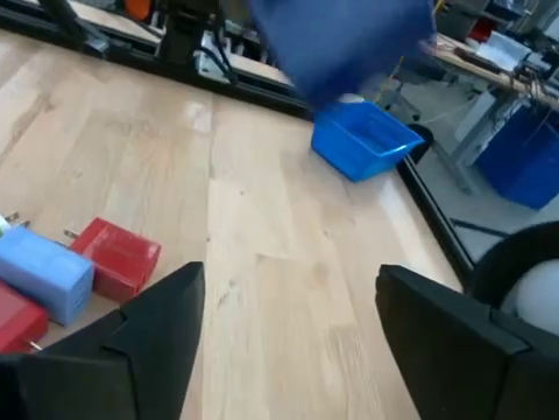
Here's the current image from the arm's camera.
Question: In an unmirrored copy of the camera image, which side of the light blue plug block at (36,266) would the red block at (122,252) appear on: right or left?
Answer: right

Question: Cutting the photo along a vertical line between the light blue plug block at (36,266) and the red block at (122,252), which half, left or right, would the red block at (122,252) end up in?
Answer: right

